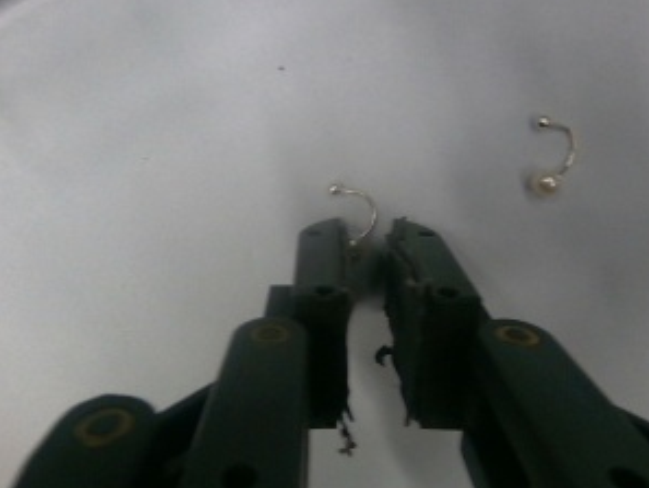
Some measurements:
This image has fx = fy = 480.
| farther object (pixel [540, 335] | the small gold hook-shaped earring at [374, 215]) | The small gold hook-shaped earring at [374, 215]. |
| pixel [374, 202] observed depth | 11 cm. |
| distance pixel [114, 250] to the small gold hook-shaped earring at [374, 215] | 6 cm. |
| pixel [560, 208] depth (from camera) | 11 cm. |
